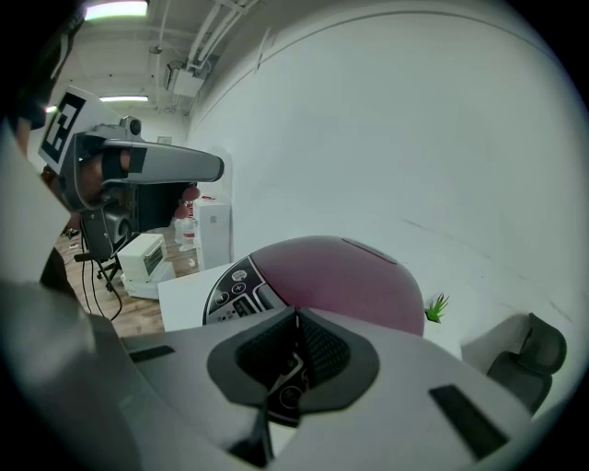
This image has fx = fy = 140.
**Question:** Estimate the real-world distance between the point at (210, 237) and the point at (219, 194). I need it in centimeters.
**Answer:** 40.6 cm.

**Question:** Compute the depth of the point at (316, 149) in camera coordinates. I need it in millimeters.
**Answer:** 564 mm.

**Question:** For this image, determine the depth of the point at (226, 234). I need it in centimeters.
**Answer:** 126.9 cm.

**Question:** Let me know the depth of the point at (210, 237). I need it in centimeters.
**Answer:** 115.8 cm.

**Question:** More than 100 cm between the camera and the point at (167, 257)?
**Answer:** Yep.

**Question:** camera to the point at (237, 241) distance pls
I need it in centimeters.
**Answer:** 119.9 cm.

